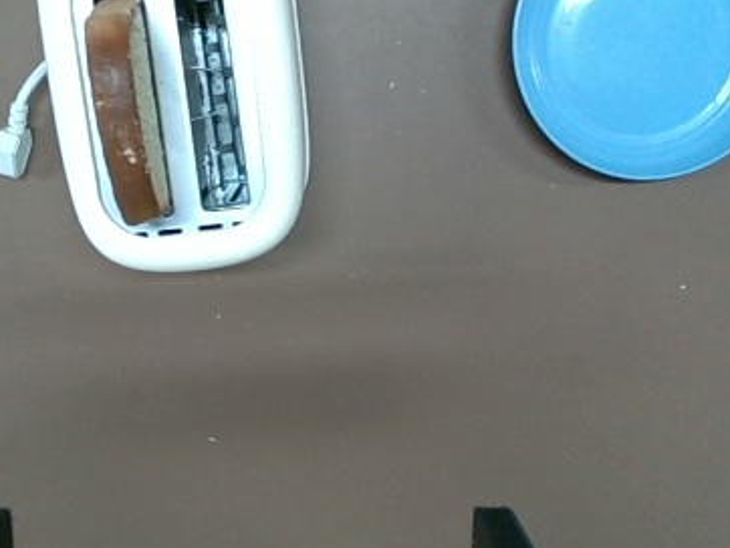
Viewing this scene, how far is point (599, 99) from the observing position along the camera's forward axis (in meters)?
0.570

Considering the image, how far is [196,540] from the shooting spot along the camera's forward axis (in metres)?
0.634

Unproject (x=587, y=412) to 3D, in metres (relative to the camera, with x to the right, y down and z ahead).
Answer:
(0.172, 0.107, 0.634)

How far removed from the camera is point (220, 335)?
1.952ft

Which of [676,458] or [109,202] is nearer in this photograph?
[109,202]

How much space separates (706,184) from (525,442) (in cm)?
23.9

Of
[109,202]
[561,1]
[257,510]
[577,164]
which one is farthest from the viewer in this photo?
[257,510]

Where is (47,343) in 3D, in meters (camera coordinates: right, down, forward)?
(-0.245, 0.054, 0.585)

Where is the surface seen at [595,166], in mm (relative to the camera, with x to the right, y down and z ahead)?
(163, -77, 568)

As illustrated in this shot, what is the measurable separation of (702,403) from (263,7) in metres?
0.466

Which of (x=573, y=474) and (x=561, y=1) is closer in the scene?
(x=561, y=1)

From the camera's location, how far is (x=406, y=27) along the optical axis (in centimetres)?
55.3

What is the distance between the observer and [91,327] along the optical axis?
58.5cm

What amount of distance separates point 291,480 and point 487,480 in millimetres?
155

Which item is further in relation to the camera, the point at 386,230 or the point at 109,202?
the point at 386,230

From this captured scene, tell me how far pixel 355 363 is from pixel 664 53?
318 millimetres

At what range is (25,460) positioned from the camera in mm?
606

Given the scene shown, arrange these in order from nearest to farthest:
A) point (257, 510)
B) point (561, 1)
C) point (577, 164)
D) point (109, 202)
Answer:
point (109, 202)
point (561, 1)
point (577, 164)
point (257, 510)

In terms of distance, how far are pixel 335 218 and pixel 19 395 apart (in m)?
0.283

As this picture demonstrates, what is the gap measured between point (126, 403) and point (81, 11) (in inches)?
12.77

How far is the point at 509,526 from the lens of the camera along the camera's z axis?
14.3 centimetres

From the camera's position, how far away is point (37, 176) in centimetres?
55.4

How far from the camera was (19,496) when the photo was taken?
2.011 ft
